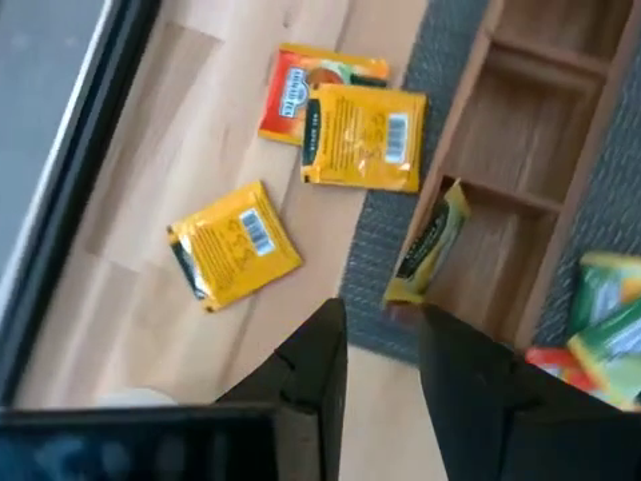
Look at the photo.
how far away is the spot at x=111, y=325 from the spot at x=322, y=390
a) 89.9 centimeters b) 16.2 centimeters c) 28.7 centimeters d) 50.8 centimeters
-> c
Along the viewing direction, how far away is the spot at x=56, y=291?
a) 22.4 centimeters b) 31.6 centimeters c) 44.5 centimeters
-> b
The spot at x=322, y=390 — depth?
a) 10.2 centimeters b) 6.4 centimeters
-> b
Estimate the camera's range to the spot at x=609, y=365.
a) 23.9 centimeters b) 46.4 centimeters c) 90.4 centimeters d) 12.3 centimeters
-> a
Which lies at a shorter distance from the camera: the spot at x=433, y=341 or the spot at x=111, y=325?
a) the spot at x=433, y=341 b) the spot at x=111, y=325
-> a
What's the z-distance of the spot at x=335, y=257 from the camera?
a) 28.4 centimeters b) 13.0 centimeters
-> a
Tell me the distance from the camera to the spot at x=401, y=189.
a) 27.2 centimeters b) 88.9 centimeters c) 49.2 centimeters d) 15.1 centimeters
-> a
